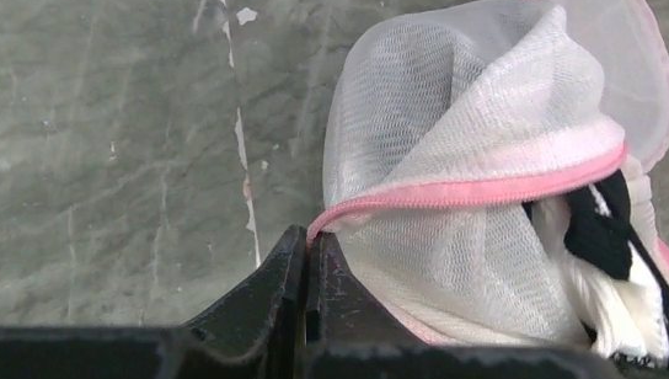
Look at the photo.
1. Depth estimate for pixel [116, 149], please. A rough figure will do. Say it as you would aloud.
Eight inches.
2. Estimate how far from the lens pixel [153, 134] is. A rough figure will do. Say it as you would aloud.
Eight inches.
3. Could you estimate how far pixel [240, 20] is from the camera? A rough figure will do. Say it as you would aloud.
Eight inches.
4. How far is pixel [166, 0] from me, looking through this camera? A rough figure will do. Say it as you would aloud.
Eight inches.
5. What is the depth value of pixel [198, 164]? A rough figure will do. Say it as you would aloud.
Eight inches.
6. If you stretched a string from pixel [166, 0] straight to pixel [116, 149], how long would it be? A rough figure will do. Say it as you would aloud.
Two inches.
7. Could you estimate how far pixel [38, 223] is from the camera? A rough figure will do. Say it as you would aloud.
Seven inches.
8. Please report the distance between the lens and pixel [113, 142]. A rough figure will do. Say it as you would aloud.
Seven inches.
